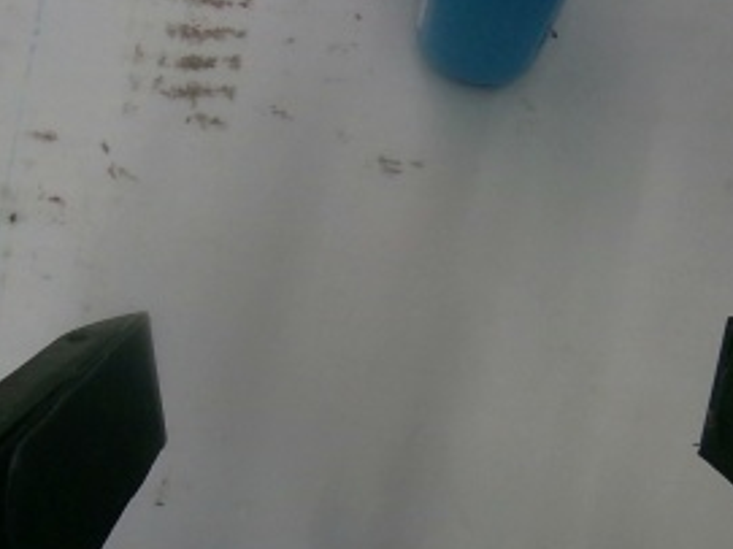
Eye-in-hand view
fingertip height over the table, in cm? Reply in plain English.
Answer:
The tips are 9.5 cm up.
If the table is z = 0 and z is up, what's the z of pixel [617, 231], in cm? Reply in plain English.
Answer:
Its height is 0.0 cm.
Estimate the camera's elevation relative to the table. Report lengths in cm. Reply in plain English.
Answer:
It's 20.9 cm up.
